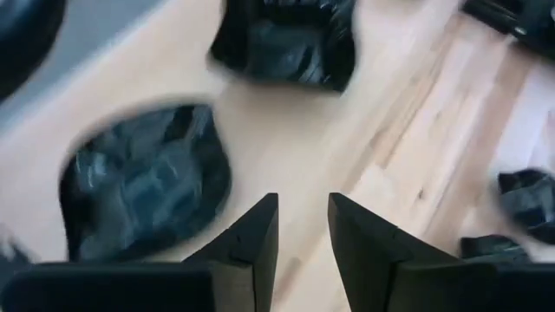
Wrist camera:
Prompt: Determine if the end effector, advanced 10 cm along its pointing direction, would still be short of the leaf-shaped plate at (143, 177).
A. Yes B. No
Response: B

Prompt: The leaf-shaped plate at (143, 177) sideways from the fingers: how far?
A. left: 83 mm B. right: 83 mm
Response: A

